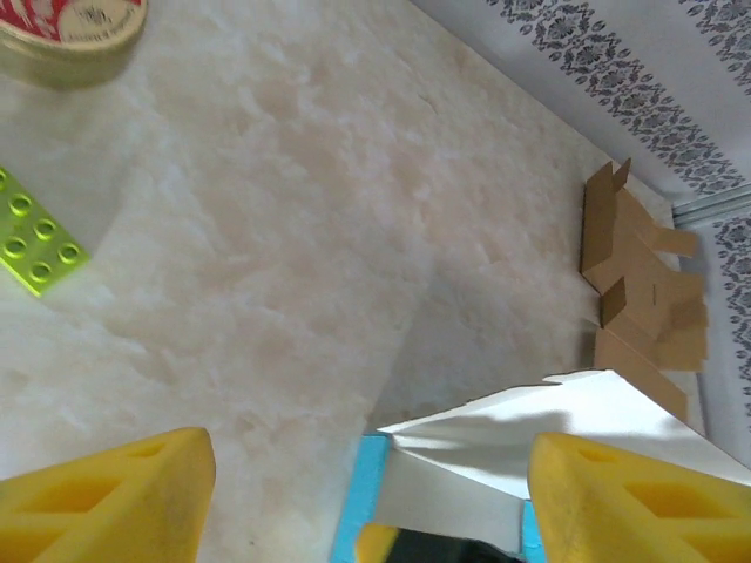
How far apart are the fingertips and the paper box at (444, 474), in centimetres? About 31 cm
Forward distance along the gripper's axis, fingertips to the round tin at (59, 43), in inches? About 8 in
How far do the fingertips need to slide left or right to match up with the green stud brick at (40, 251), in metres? 0.17 m to the left
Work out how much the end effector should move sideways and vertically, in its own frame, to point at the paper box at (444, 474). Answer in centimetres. 6 cm to the right, then 23 cm down
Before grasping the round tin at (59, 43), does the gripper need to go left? Yes
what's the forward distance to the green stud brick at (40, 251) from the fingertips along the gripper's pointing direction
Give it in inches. About 6 in
